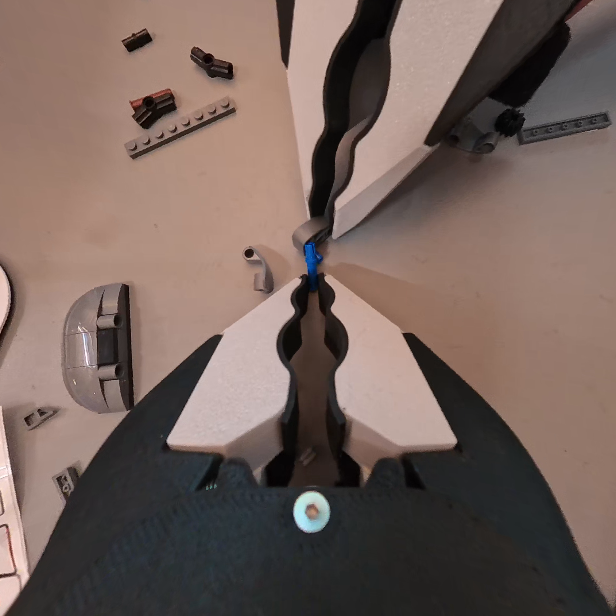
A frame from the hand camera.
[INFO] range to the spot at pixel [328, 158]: 130 mm
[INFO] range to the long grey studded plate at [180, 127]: 165 mm
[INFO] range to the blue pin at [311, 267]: 144 mm
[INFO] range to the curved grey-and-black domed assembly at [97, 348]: 144 mm
